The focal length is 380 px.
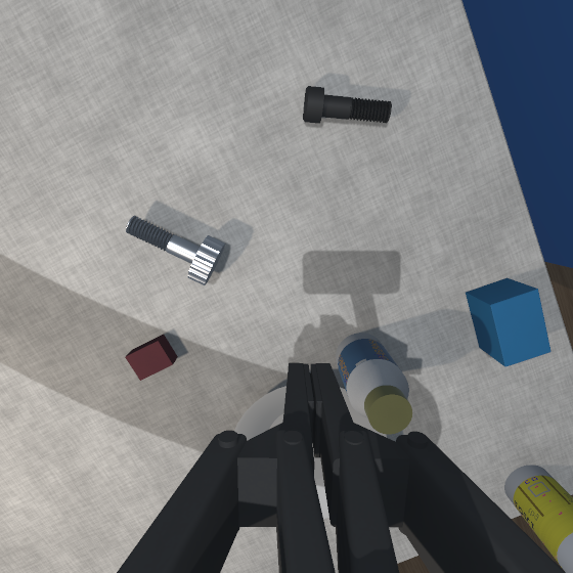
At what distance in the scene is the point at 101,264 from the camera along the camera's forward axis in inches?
12.70

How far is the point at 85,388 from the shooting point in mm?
349

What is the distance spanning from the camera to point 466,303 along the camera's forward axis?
338 millimetres

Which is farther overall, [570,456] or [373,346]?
[570,456]

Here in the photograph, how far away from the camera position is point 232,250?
322 mm

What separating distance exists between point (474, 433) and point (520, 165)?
27.86 inches

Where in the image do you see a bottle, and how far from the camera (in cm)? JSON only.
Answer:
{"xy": [373, 383], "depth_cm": 26.6}

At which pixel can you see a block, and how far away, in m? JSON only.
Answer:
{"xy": [151, 357], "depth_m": 0.325}

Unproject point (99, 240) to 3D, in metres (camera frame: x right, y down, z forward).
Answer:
(-0.158, -0.039, 0.318)

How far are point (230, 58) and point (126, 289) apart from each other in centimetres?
20.6

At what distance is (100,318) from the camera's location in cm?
33.3

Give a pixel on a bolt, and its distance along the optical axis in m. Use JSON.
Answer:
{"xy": [180, 248], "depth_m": 0.294}

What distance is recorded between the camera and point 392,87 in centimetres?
29.5

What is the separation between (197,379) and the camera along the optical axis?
1.144 feet

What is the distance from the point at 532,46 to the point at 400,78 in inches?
22.24

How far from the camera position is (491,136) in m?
0.305

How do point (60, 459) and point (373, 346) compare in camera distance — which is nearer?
point (373, 346)

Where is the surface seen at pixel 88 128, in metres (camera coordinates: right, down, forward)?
(-0.157, -0.125, 0.298)

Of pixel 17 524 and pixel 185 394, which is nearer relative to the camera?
pixel 185 394

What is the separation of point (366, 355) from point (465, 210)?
15.0 centimetres
